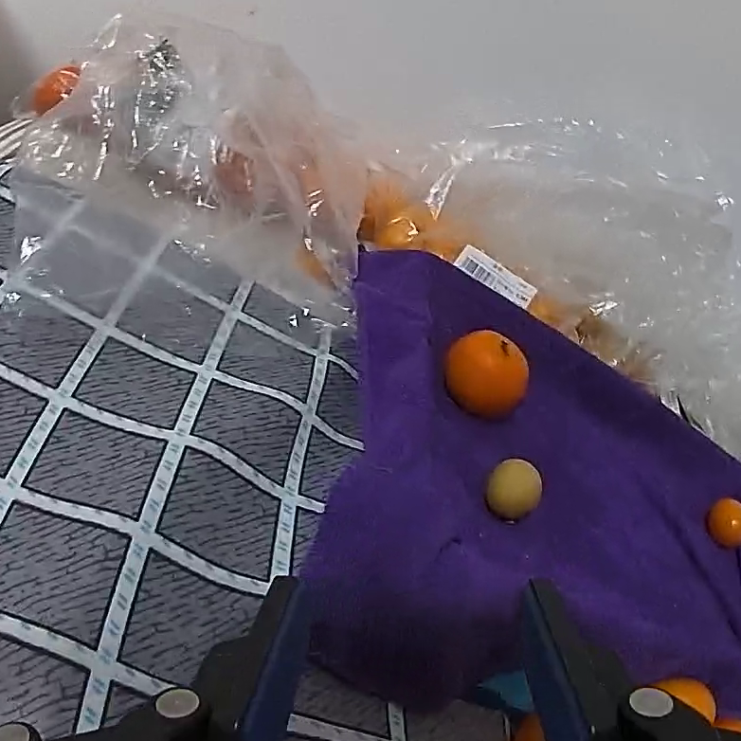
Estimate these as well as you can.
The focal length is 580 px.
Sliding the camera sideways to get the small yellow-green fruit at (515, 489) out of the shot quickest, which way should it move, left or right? left
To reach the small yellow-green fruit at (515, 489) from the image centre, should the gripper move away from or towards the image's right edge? towards
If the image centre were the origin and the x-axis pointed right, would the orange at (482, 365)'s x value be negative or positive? positive
